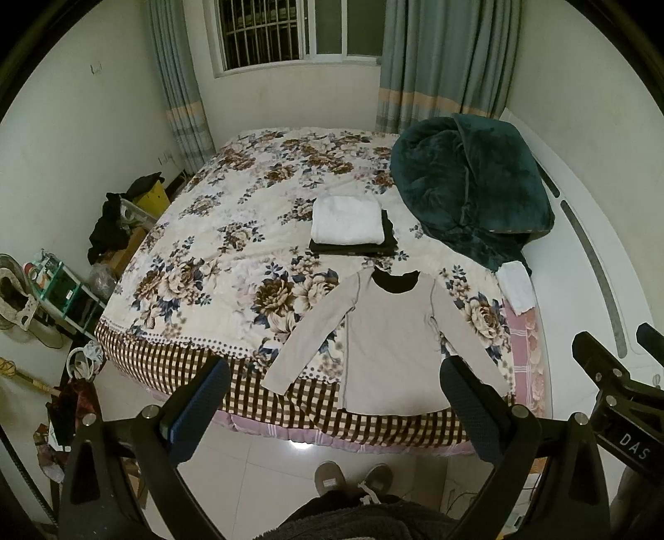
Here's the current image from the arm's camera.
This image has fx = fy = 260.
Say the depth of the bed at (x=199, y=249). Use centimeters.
Close to 92.6 cm.
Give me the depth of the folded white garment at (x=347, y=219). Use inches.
It's 32.5 in away.
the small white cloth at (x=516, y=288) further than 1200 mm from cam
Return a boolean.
false
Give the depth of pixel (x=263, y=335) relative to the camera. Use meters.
It's roughly 0.739 m from the lens.
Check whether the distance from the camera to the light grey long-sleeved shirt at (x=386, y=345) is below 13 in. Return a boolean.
false
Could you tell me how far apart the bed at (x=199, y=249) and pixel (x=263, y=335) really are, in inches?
Approximately 18.7 in.
